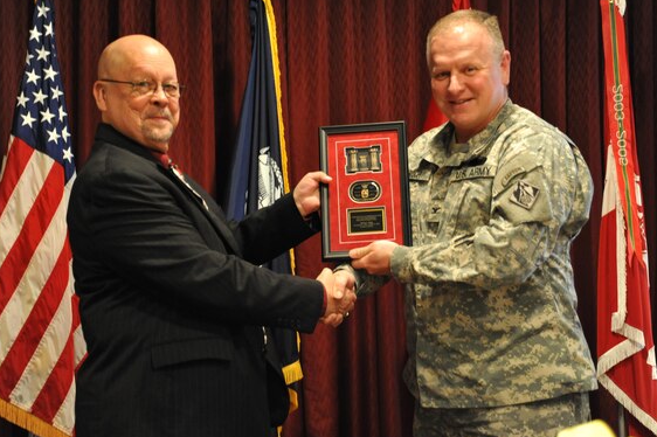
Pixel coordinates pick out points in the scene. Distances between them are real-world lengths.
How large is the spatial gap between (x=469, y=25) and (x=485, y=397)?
1198 millimetres

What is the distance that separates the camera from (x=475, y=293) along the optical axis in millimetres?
2381

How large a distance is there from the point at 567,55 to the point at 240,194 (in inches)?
78.4

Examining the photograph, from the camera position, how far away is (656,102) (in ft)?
13.7

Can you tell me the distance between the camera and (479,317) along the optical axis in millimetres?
2360

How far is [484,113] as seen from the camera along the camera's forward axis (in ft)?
8.14

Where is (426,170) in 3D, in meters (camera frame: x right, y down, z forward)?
(0.34, -0.17, 2.64)

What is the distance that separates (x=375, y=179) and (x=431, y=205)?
21 centimetres

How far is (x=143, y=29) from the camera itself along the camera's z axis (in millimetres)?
3748

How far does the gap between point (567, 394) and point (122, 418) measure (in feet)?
4.41

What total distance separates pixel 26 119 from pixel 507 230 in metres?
2.22

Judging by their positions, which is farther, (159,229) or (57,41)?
(57,41)

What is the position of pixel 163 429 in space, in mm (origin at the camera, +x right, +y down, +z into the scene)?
(-468, 597, 2127)

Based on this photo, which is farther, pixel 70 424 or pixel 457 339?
pixel 70 424

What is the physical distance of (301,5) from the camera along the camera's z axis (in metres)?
3.92

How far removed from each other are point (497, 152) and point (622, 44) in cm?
150

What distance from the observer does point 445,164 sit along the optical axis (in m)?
2.54

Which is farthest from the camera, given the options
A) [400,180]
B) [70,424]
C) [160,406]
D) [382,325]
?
[382,325]

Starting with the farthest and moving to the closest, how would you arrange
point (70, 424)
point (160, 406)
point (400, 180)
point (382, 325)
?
point (382, 325) → point (70, 424) → point (400, 180) → point (160, 406)

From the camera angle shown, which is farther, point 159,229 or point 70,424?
point 70,424

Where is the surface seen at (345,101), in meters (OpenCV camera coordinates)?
(0.09, -0.62, 3.95)

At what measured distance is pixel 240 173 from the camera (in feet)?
11.8

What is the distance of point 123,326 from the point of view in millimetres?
2167
